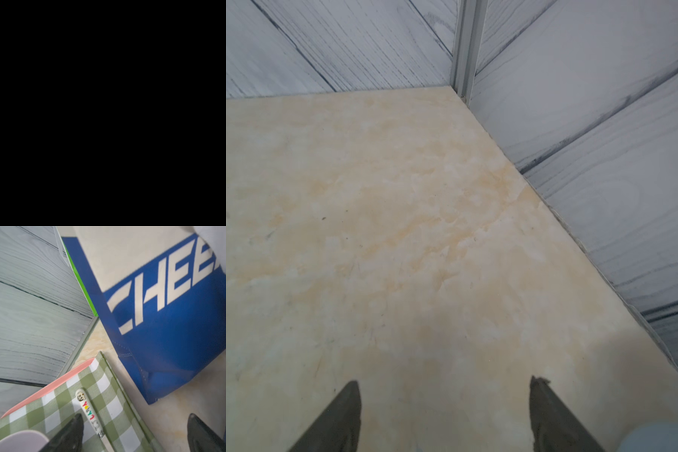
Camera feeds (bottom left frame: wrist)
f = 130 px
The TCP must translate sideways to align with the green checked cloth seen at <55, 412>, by 0.119m left.
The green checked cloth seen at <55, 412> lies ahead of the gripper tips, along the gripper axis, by 0.070m.
